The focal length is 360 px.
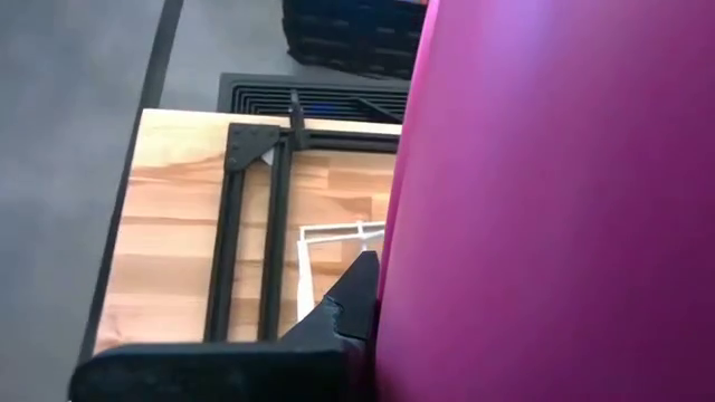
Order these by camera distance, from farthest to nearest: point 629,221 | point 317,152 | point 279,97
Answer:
point 279,97 > point 317,152 > point 629,221

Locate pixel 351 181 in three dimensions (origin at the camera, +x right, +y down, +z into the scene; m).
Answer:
(-0.012, -0.028, 0.451)

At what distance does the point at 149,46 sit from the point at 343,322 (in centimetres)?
172.1

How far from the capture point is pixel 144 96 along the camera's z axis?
1364 millimetres

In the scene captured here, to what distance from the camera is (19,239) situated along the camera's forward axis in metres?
1.195

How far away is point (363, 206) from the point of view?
444mm

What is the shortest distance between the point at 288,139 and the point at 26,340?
50.26 inches

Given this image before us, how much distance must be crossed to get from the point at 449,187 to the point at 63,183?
1.597 meters

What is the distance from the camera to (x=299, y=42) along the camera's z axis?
127.3 centimetres

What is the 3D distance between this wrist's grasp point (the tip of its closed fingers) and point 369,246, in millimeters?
323

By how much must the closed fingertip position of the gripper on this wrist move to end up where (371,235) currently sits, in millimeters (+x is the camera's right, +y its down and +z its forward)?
(3, 18, 325)

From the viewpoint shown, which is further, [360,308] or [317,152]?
[317,152]

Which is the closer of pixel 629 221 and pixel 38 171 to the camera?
pixel 629 221

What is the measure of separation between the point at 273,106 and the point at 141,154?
1.253 ft

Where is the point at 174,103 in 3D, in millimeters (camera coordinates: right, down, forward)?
(-706, -384, 1365)

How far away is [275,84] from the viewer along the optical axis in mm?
798

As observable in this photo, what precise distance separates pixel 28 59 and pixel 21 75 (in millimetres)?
69

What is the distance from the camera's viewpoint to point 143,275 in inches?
15.69

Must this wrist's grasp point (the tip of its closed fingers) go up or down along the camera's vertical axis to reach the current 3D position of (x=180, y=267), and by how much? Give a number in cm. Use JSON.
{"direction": "down", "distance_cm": 5.2}

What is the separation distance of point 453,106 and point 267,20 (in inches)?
65.29

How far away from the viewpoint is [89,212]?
123.3 centimetres

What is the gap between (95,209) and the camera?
1.238 metres

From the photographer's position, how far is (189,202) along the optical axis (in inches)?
16.67

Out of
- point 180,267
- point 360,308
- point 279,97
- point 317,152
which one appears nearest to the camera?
point 360,308

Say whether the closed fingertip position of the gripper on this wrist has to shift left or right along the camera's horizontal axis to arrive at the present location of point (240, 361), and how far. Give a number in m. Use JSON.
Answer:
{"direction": "left", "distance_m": 0.022}

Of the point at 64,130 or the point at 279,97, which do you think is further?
the point at 64,130

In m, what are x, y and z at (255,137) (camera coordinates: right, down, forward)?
(-0.125, -0.079, 0.429)
